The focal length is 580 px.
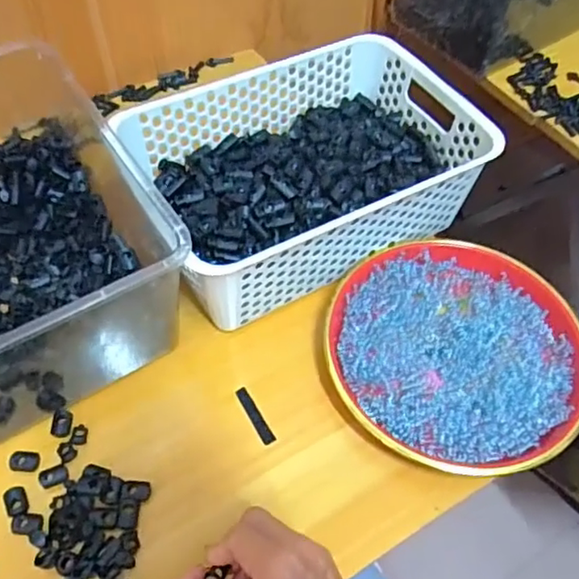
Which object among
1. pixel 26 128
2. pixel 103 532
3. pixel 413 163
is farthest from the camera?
pixel 26 128

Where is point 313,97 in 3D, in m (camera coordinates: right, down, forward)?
(0.025, -0.204, 0.618)

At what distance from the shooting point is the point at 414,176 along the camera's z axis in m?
0.552

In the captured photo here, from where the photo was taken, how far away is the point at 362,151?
1.857 feet

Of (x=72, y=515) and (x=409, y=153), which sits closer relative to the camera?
(x=72, y=515)

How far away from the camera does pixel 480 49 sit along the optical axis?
2.456 ft

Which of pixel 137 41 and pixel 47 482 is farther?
pixel 137 41

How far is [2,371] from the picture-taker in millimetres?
472

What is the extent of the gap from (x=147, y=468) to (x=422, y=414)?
0.220 m

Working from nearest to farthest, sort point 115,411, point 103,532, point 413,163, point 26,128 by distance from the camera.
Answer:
point 103,532, point 115,411, point 413,163, point 26,128

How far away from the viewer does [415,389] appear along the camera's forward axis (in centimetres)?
48.4

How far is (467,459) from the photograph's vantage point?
449 mm

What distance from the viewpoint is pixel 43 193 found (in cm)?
56.2

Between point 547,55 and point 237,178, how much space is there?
1.626ft

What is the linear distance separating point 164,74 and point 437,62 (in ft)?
1.198

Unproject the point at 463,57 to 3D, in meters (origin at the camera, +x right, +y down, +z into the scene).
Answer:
(0.229, -0.305, 0.766)

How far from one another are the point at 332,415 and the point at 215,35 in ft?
1.713

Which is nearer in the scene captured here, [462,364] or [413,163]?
[462,364]

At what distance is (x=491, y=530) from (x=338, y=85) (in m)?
0.711

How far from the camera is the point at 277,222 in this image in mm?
512

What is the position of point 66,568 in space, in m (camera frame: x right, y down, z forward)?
(-0.154, 0.193, 0.402)

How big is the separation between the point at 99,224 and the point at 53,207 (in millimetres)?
50

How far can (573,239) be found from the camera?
1.011 metres
